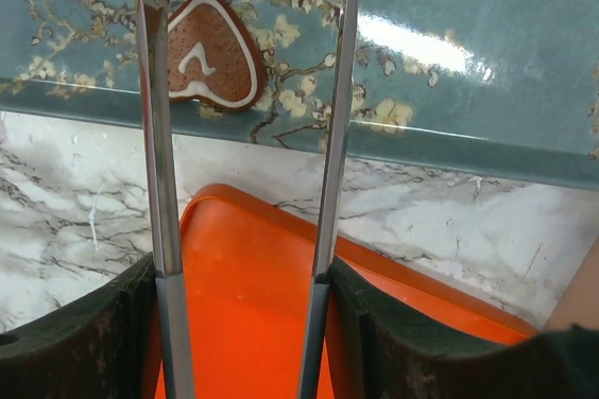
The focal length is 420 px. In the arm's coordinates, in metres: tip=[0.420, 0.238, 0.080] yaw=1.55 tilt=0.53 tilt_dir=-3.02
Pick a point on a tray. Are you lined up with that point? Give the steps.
Tray: at (477, 54)
Spot straight below the gripper: (260, 206)
Gap right in the picture ~ 0.091 m
Gap up in the picture ~ 0.068 m
Picture right, in the arm's axes = (cos(yaw), sin(yaw)) = (cos(1.55), sin(1.55)) = (0.021, 1.000)
Picture up, in the arm's axes = (-sin(yaw), cos(yaw)) = (-1.000, 0.021)
Move = gap right * picture right + gap up * picture up = 0.091 * (0.021, 1.000) + 0.068 * (-1.000, 0.021) = (-0.066, 0.092) m
Target = tip + move = (0.420, 0.238) + (-0.066, 0.092) = (0.354, 0.330) m
Length of the move = sqrt((-0.066)**2 + 0.092**2) = 0.113 m
Lined up (within 0.02 m)? 0.113 >= 0.02, so no
